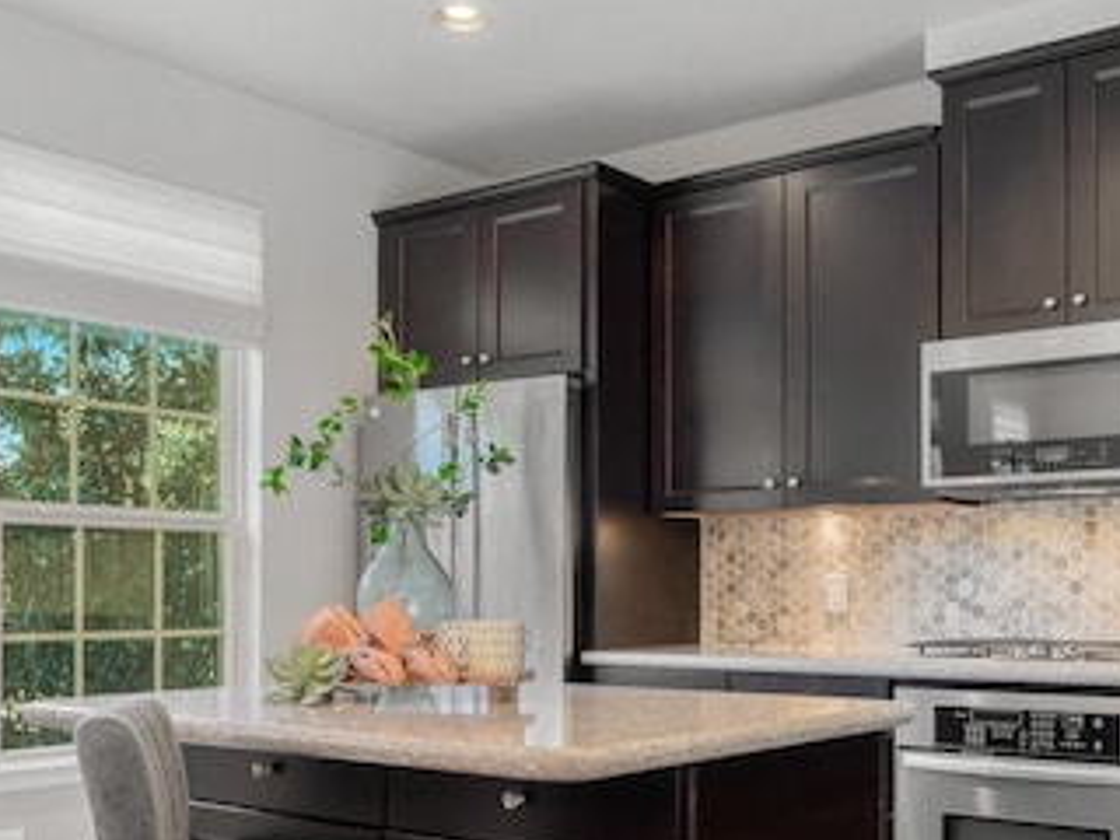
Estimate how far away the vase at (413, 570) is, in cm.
258.8
